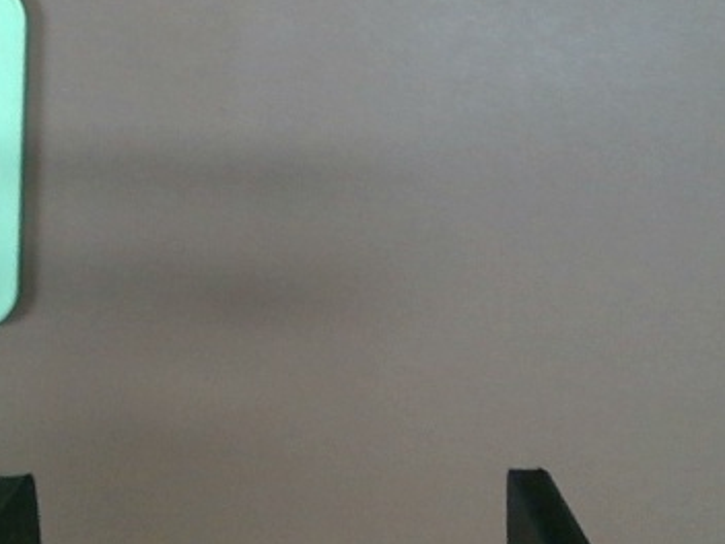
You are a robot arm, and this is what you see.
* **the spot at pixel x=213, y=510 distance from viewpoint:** 63.9 cm.
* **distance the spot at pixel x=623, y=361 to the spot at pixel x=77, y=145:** 43.2 cm.
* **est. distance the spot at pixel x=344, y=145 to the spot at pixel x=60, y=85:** 21.4 cm.
